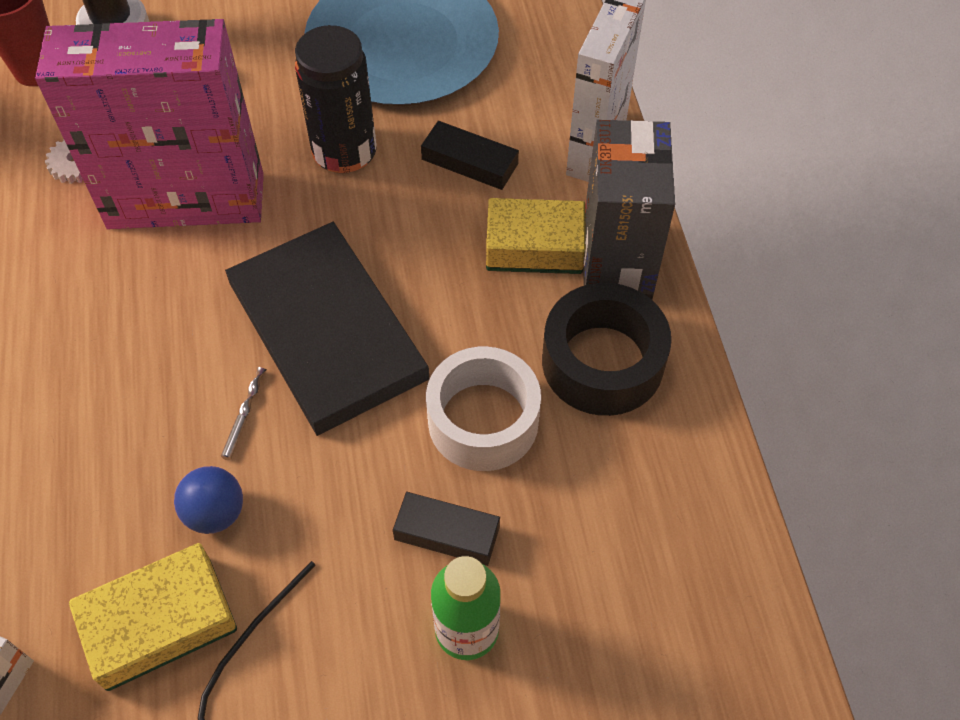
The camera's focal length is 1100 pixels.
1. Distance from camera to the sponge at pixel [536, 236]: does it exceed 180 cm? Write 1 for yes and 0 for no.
0
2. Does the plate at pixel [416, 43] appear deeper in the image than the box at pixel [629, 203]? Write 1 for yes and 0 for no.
1
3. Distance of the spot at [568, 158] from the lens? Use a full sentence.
Judging by eye, the spot at [568, 158] is 112.6 cm from the camera.
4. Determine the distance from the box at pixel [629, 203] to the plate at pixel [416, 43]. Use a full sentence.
The distance of the box at pixel [629, 203] from the plate at pixel [416, 43] is about 42.5 cm.
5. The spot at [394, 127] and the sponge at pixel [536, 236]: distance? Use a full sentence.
Between the spot at [394, 127] and the sponge at pixel [536, 236], the distance is 23.2 cm.
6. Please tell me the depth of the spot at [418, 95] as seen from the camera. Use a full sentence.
The range from the camera to the spot at [418, 95] is 118.8 cm.
